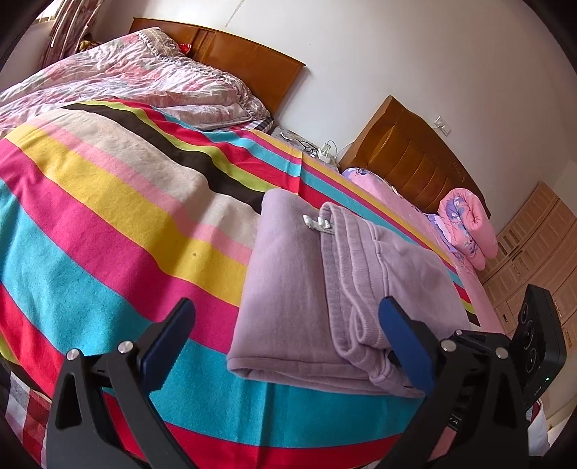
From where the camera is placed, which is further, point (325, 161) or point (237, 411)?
point (325, 161)

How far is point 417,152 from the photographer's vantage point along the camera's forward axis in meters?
1.41

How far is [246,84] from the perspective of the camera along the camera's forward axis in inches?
50.01

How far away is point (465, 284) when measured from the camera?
108.5cm

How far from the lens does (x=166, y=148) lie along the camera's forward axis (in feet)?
0.81

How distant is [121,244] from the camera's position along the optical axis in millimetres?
139

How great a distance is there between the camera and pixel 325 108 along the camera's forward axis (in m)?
1.41

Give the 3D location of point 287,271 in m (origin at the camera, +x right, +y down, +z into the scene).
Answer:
(0.000, 0.027, 0.180)

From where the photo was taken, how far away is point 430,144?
54.50 inches

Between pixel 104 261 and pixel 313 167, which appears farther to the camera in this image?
pixel 313 167

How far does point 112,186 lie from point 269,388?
0.22m

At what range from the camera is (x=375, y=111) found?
1382 mm

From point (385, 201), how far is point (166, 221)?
1131mm

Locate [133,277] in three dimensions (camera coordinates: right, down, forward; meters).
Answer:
(-0.115, 0.029, 0.134)

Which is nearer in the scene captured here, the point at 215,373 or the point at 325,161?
the point at 215,373

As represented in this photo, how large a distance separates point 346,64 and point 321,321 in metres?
1.69

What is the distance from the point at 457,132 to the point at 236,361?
2.19 meters

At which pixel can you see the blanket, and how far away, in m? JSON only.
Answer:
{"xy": [119, 216], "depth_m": 0.149}
